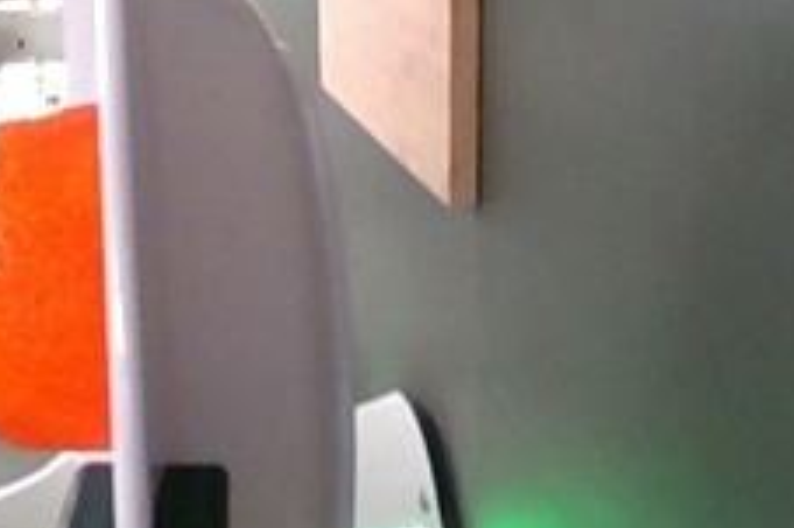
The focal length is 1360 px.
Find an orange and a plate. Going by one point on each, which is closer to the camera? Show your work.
Orange: pixel (29, 281), depth ≈ 23.5 cm
Plate: pixel (222, 260), depth ≈ 17.4 cm
Comparison: 17.4 < 23.5
Closer to the camera: plate
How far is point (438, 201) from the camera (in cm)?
80.5
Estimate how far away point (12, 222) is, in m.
0.239
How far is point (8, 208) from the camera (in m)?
0.241
